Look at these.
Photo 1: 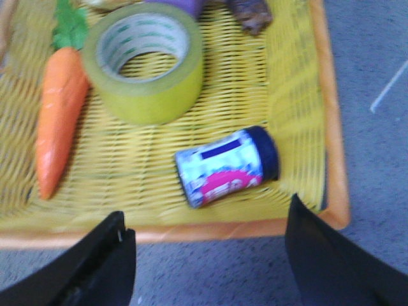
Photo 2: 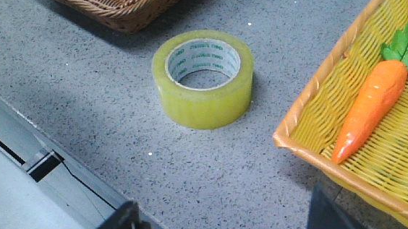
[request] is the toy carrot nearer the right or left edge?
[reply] right
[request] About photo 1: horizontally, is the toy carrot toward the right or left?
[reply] left
